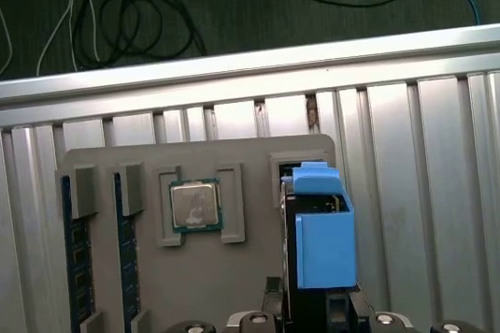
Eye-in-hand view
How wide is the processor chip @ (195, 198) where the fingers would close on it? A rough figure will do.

Approximately 3 cm.

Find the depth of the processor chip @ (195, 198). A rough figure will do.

I'd estimate 27 cm.

